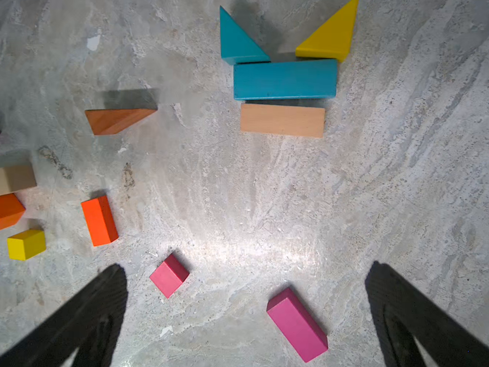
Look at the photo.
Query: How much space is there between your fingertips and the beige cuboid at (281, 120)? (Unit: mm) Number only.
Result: 153
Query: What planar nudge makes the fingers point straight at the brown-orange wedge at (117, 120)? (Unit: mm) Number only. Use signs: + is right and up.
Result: (-125, 9)
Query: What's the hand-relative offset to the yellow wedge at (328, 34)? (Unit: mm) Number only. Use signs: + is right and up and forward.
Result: (68, 80, 160)
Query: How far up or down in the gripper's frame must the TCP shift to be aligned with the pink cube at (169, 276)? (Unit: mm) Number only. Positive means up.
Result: -135
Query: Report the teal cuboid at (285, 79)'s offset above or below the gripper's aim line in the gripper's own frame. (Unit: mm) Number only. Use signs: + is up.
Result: 47
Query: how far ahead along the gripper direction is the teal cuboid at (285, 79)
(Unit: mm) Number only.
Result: 159
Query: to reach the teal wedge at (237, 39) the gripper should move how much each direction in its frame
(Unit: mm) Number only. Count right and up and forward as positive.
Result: (-7, 76, 167)
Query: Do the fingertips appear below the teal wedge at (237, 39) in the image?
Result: yes
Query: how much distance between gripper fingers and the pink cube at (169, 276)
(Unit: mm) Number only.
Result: 196
